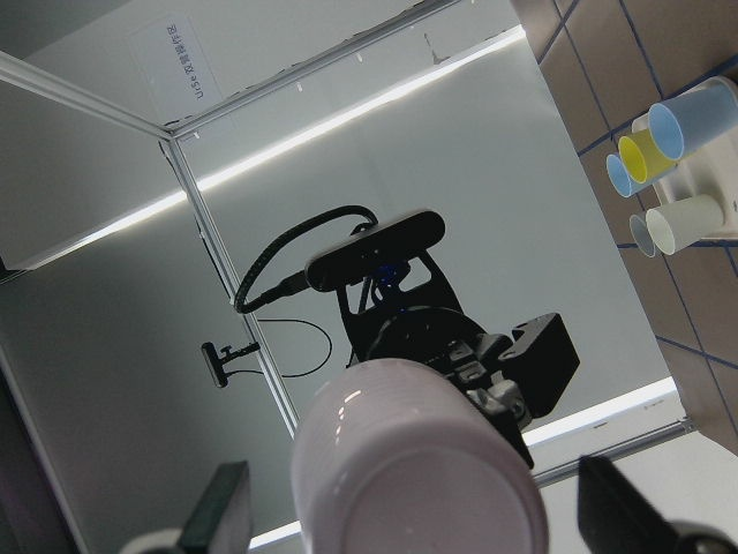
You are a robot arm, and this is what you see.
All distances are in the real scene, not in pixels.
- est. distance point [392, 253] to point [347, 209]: 0.08 m
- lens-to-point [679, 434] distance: 1.33 m
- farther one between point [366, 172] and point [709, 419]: point [366, 172]
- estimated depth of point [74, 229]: 2.74 m
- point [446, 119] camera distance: 2.51 m
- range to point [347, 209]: 0.39 m
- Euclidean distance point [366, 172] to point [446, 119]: 0.45 m
